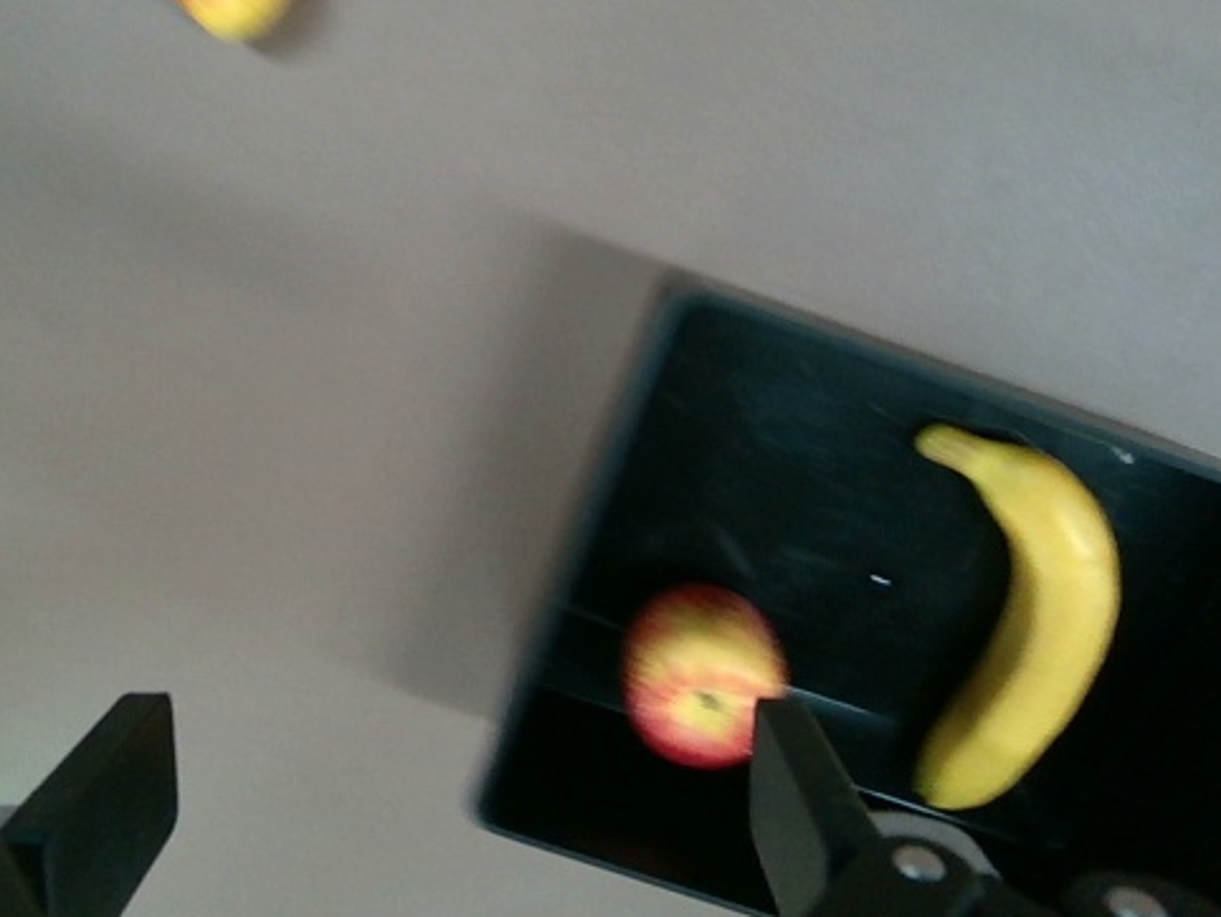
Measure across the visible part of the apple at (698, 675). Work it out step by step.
Physical span ≈ 7.5 cm
Edge pixels: (657, 750), (741, 599)
Apparent span = √((741 - 657)² + (750 - 599)²) = 173 px
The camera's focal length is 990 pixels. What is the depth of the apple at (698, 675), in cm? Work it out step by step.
Distance = focal length · physical span / apparent span = 990 · 7.5 / 173 = 42.9 cm
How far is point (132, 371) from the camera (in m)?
0.47
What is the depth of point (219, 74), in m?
0.42
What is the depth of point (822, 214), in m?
0.42
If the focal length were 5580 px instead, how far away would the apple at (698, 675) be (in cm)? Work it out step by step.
Distance = focal length · physical span / apparent span = 5580 · 7.5 / 173 = 241.9 cm
